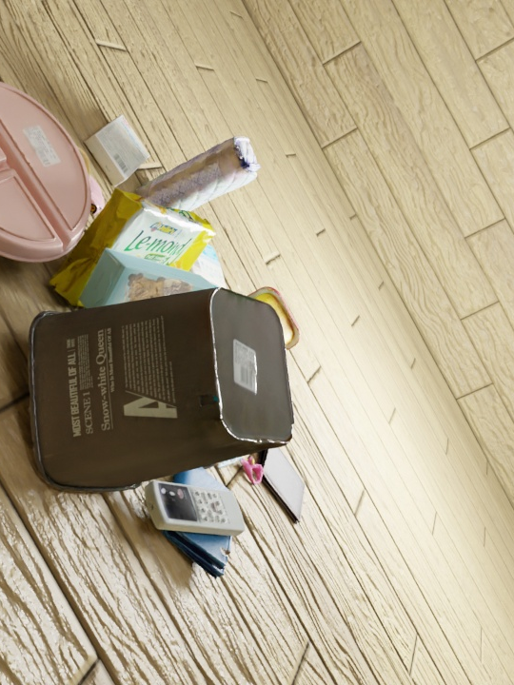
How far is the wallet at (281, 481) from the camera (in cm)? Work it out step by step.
Edge pixels: (272, 449), (296, 521)
Physical size ≈ 12.3 cm
Apparent size = √((296 − 272)² + (521 − 449)²) = 76 px
Focal length ≈ 870 px
Depth = focal length × physical size ÷ apparent size = 870 × 12.3 ÷ 76 = 140.8 cm
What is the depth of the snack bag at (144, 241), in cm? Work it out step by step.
Edge pixels: (149, 203), (75, 306)
Physical size ≈ 16.7 cm
Apparent size = √((149 − 75)² + (306 − 203)²) = 127 px
Depth = focal length × physical size ÷ apparent size = 870 × 16.7 ÷ 127 = 114.4 cm
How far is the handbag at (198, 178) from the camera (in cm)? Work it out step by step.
Edge pixels: (142, 197), (251, 143)
Physical size ≈ 20.1 cm
Apparent size = √((251 − 142)² + (197 − 143)²) = 122 px
Depth = focal length × physical size ÷ apparent size = 870 × 20.1 ÷ 122 = 143.3 cm
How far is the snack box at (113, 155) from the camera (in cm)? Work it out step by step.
Edge pixels: (103, 126), (134, 173)
Physical size ≈ 9.2 cm
Apparent size = √((134 − 103)² + (173 − 126)²) = 56 px
Depth = focal length × physical size ÷ apparent size = 870 × 9.2 ÷ 56 = 142.9 cm
